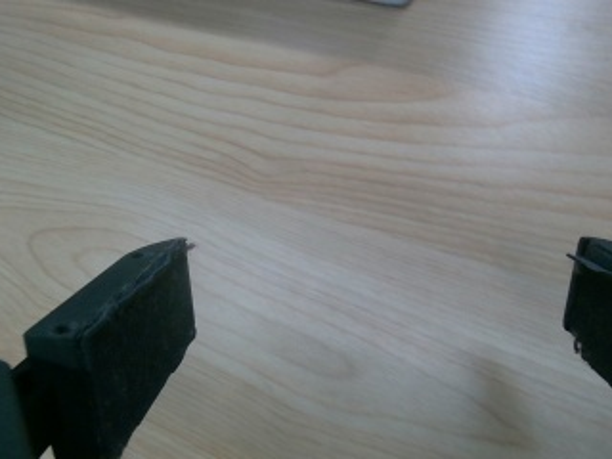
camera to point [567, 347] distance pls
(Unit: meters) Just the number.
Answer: 0.134
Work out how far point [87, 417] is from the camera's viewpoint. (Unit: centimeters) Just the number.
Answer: 6.4
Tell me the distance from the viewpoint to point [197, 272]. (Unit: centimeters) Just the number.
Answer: 17.4
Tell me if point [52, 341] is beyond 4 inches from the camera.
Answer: No
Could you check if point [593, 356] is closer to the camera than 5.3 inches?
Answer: Yes
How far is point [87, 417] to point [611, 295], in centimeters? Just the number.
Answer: 9.1
